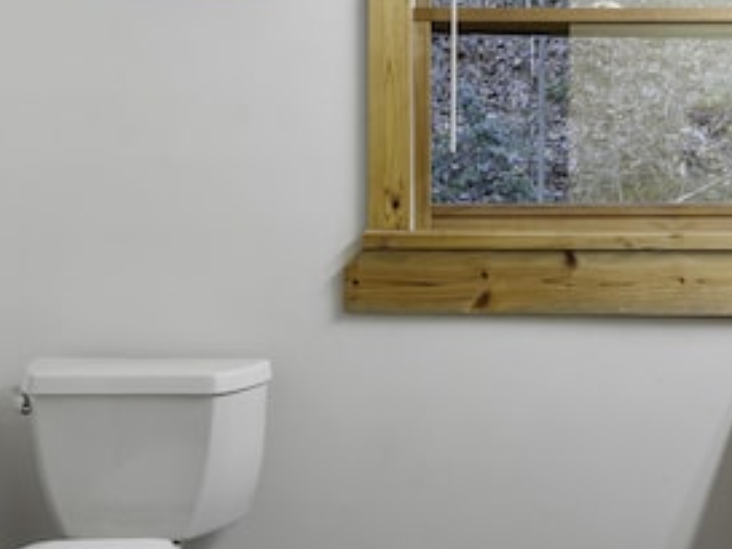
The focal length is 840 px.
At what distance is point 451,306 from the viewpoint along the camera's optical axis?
6.16 feet

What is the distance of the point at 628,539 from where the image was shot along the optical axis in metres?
1.87

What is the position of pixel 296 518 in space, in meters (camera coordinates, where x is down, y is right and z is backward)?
(0.54, -0.14, -1.98)

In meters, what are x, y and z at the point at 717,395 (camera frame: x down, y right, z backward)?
(0.27, 0.79, -1.82)

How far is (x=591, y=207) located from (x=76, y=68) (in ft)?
3.99

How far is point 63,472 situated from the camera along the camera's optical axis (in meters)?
1.84

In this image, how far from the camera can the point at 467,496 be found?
192cm

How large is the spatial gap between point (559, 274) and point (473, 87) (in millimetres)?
485

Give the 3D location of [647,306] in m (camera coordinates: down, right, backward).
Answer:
(0.07, 0.63, -1.81)

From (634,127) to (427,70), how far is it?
50 centimetres

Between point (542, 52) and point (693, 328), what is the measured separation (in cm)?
72

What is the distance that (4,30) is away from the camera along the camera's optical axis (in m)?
1.98

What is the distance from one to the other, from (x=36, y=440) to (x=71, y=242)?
1.43 feet

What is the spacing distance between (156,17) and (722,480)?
5.41 ft

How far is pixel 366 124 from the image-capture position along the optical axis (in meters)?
1.88

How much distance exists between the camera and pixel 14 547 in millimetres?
2083

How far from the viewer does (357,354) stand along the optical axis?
1934 mm

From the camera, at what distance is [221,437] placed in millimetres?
1806
